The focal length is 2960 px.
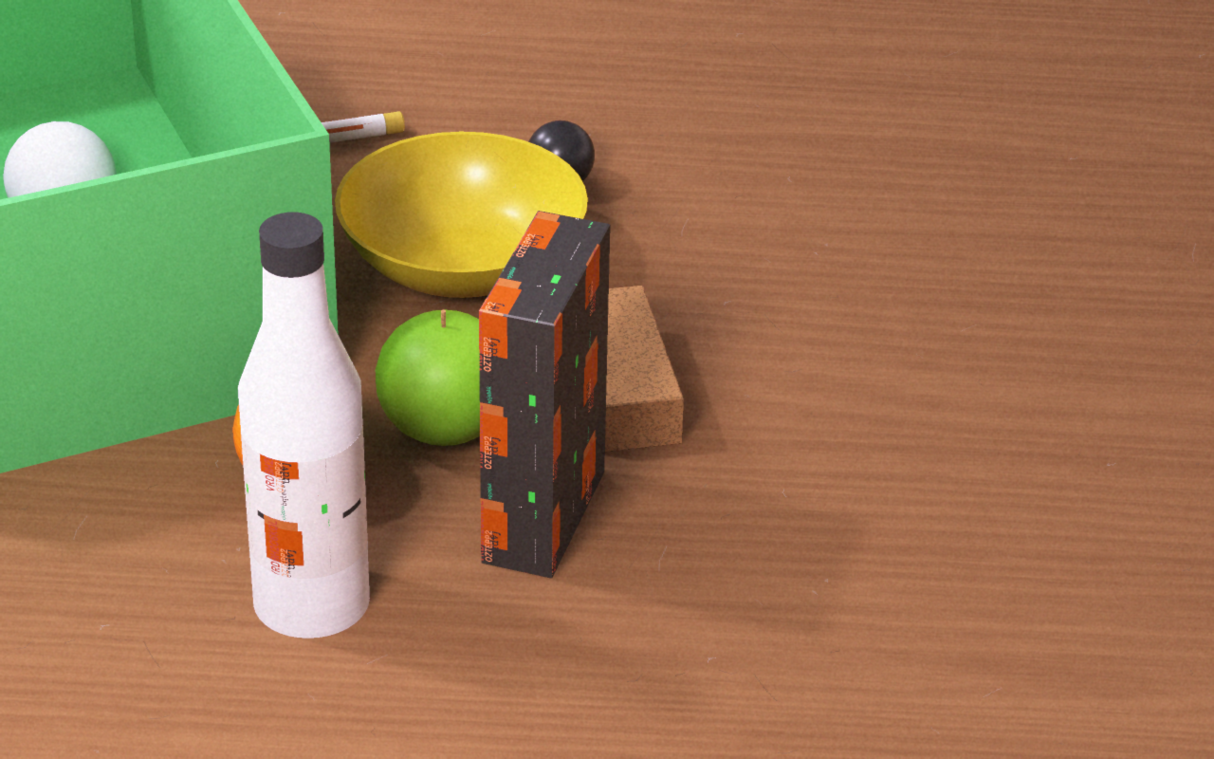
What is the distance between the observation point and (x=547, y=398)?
1.473 m

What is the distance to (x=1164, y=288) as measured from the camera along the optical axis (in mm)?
1765

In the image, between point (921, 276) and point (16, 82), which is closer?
point (921, 276)

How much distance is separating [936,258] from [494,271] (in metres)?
0.280

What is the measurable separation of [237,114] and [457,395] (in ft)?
0.814

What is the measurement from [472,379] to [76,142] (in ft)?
1.055

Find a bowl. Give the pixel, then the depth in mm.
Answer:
(451, 207), 1804 mm

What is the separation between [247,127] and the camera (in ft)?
5.595

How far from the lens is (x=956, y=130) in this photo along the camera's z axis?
1.901 m

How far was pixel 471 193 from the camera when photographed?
180.6cm

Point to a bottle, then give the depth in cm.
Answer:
(303, 446), 143.0 cm

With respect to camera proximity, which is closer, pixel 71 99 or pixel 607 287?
pixel 607 287

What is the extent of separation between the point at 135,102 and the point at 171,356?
344 mm

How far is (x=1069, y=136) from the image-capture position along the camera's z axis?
189.8cm

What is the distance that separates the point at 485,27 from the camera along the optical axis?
199.2 centimetres

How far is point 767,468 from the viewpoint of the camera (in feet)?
5.321

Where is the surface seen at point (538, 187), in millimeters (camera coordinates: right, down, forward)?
(-42, -117, 1793)

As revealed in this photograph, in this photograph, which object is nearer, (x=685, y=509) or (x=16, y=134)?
(x=685, y=509)

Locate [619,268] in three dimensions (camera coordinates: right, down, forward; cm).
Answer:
(0.8, -6.7, 177.1)
